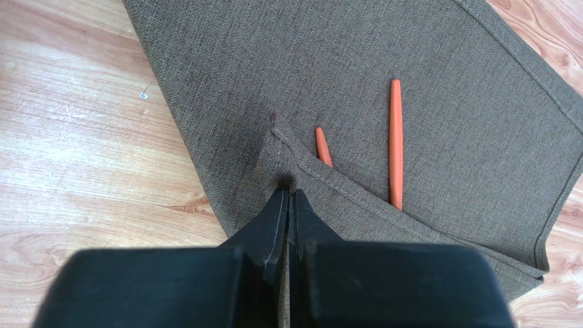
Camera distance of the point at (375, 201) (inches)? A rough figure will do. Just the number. 7
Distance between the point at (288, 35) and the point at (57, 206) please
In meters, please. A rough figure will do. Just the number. 0.13
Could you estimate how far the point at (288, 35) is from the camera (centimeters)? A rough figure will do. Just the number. 15
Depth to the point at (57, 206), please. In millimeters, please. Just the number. 132
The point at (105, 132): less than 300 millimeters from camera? yes
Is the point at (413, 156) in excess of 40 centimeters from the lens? no
